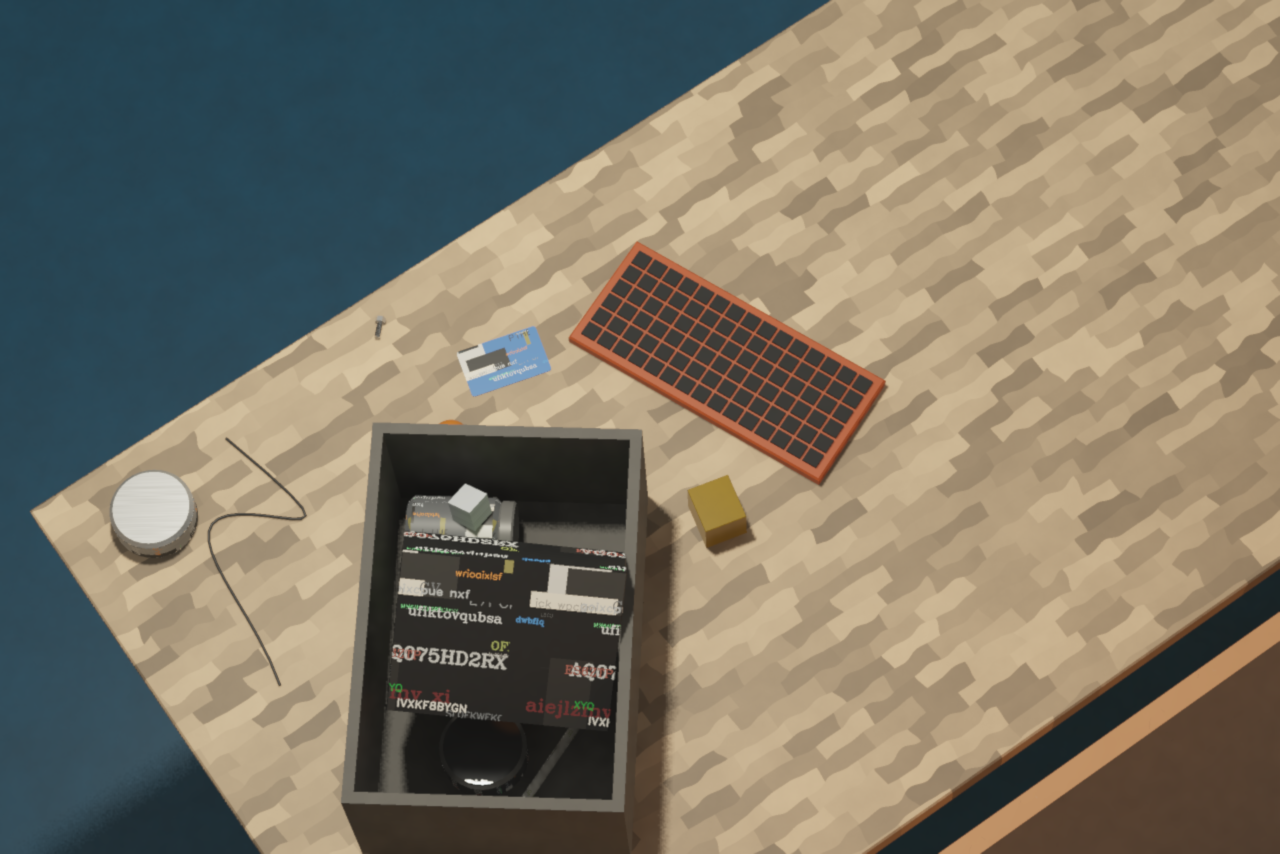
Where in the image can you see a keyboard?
[727, 362]

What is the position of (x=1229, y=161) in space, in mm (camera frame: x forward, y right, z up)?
(3371, 616, 278)

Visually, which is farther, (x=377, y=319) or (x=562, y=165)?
(x=562, y=165)

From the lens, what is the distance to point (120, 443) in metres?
4.204

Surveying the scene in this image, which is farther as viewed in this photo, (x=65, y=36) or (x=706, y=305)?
(x=65, y=36)

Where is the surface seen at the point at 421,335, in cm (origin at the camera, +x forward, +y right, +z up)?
(332.6, -22.5, 9.4)

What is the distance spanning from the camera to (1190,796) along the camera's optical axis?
3090mm

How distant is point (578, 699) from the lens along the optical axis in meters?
3.013

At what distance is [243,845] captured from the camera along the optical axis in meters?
3.984

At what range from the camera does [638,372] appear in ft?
10.777

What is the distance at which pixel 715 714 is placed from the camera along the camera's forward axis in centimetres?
315.3

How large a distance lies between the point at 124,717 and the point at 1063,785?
1688 mm

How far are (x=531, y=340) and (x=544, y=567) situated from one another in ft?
1.328

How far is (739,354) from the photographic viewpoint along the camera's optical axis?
3289mm

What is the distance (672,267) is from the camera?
333.0cm

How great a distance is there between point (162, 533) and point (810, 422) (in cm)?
65.8

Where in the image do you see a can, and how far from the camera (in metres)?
(153,513), 3.220 metres

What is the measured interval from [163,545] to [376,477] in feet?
0.876

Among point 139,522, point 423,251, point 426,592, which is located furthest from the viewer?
point 423,251
